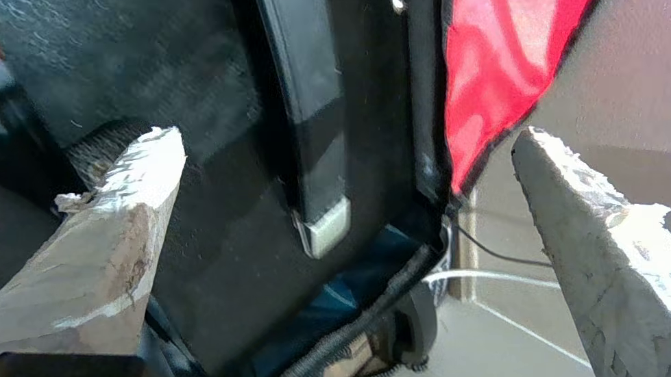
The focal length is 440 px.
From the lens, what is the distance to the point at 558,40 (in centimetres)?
32.6

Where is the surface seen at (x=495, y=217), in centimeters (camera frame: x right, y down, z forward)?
(21.0, 3.8, 59.4)

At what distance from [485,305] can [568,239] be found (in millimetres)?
712

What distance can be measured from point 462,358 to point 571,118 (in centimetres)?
43.3

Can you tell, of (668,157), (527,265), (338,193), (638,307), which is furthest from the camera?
(527,265)

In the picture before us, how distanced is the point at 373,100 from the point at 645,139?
0.291 meters

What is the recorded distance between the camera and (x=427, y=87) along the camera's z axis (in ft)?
0.834

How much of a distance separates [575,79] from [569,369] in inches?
17.77

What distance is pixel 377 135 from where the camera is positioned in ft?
0.813

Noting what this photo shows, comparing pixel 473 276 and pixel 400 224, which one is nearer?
pixel 400 224

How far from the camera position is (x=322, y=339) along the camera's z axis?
0.809 feet

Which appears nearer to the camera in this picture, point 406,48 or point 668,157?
point 406,48

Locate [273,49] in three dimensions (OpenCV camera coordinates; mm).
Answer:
(-23, -52, 161)

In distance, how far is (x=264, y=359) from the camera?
0.236m

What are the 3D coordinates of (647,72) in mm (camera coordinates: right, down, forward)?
(246, -92, 353)

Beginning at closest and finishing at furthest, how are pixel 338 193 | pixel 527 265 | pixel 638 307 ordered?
pixel 638 307, pixel 338 193, pixel 527 265

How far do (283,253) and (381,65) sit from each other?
0.109 meters

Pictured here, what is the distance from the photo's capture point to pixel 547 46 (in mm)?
320

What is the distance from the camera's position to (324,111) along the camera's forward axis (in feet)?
0.628

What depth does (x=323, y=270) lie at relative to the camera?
0.257 meters

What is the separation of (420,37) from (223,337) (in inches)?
7.27

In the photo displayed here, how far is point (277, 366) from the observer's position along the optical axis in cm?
23.4

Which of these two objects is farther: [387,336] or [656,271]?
[387,336]
